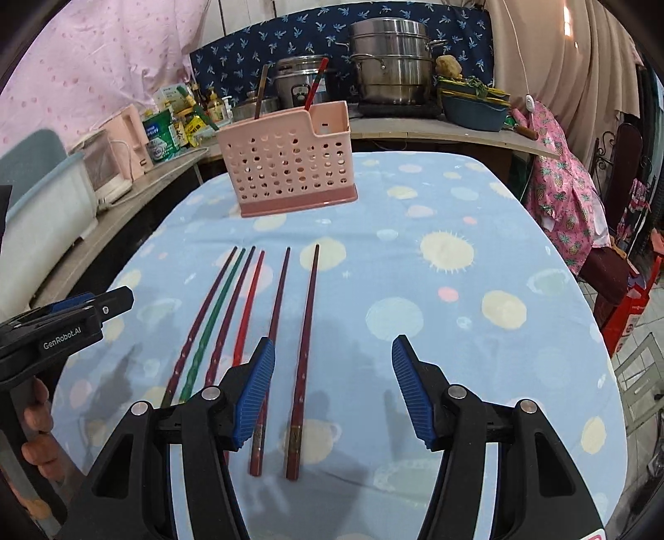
The estimated depth of the spot at (330, 492) from the camera is 12 cm.
As far as I can tell, the spot at (172, 161) is 62 cm from the camera.
The z-distance from the camera to the spot at (288, 136) is 30 cm.
